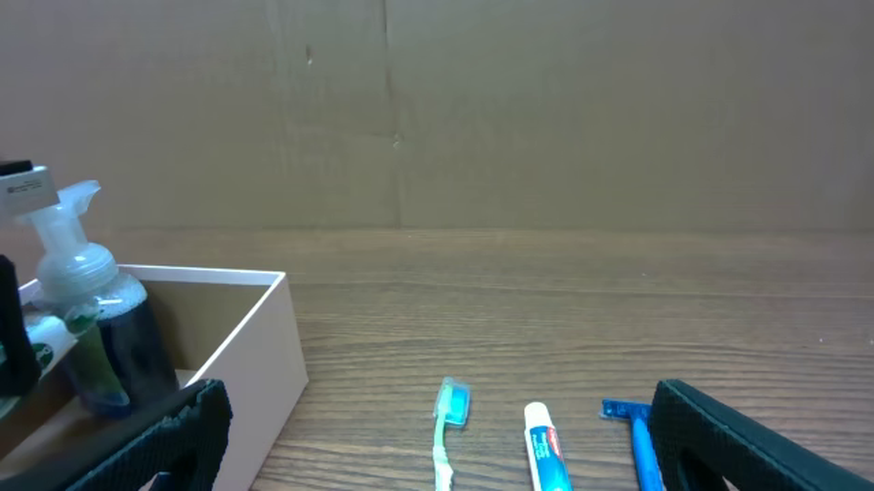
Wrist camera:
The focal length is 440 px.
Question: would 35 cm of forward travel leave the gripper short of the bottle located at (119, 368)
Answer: No.

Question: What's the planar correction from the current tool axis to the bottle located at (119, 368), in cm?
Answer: Move 22.2 cm to the left and 13.8 cm down.

